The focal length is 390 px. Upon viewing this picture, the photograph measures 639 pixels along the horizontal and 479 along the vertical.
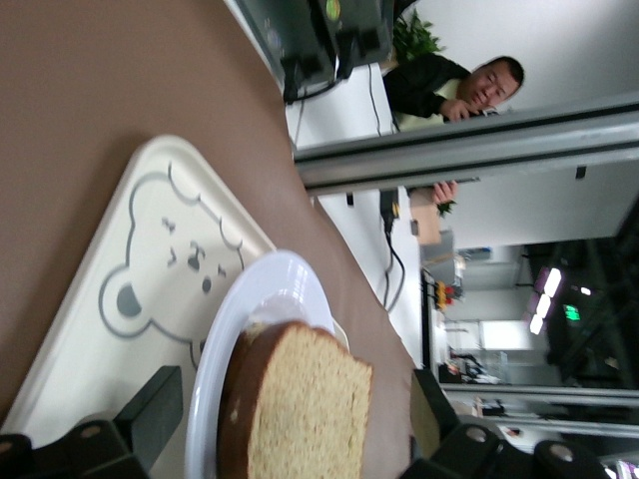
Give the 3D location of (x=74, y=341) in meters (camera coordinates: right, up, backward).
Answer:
(-0.104, -0.041, -0.161)

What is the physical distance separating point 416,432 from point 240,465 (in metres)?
0.09

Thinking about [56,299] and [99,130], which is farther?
[99,130]

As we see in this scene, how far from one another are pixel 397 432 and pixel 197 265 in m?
0.75

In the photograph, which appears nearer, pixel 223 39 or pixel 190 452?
pixel 190 452

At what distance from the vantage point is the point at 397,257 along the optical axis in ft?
3.29

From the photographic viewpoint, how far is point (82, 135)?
6.93 inches

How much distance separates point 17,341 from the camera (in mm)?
142

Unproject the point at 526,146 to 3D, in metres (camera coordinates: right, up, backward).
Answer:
(0.166, 0.079, -0.312)

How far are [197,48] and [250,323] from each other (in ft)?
0.63

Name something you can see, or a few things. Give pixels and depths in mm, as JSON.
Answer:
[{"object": "bread", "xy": [301, 409], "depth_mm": 222}]

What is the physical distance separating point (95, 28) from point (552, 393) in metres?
1.42

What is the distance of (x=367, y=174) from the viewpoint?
1.189 ft

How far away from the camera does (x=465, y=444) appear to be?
0.10 metres

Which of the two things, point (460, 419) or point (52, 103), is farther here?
point (52, 103)

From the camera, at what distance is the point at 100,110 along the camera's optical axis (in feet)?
0.61

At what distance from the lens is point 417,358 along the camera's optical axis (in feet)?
4.21

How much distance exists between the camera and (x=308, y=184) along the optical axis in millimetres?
385
